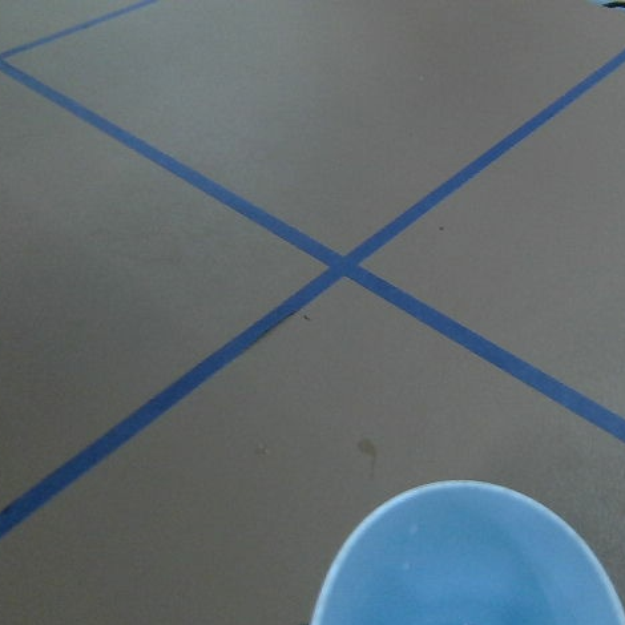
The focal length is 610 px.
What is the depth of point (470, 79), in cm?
46.3
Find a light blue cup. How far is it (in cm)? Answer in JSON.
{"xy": [463, 559], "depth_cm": 17.1}
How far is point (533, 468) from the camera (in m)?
0.239
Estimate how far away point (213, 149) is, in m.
0.401
